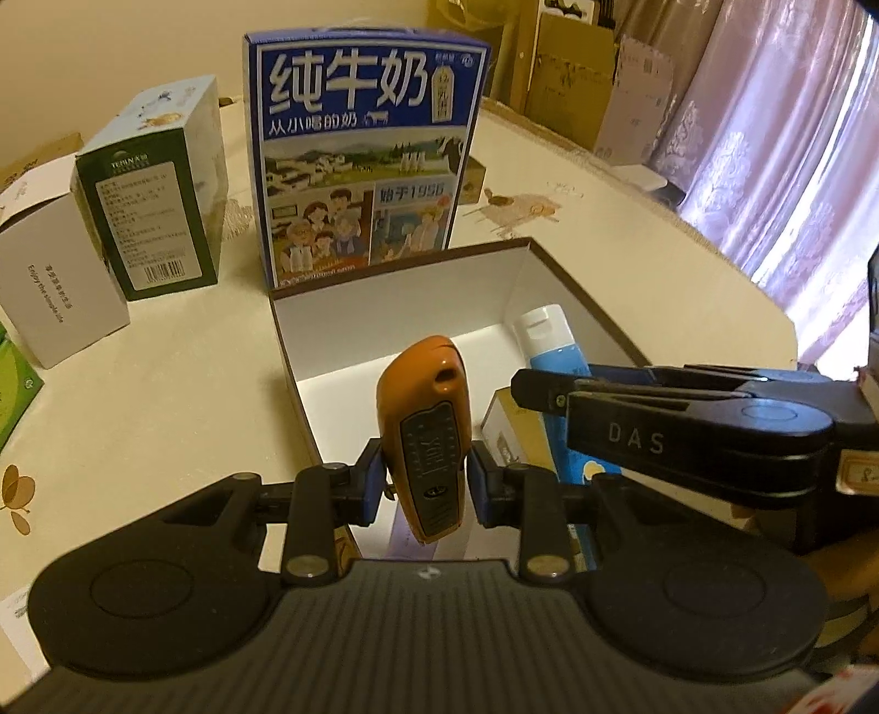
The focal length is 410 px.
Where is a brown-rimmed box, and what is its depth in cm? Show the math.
Location: (343, 328)
Endpoints: (442, 252), (478, 424)
Apparent span = √((478 - 442)² + (424 - 252)²) = 176 px
Real span ≈ 15.9 cm
Depth = focal length × real span / apparent span = 410 × 15.9 / 176 = 37.0 cm
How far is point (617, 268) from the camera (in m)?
0.587
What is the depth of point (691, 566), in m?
0.052
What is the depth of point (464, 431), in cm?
13.2
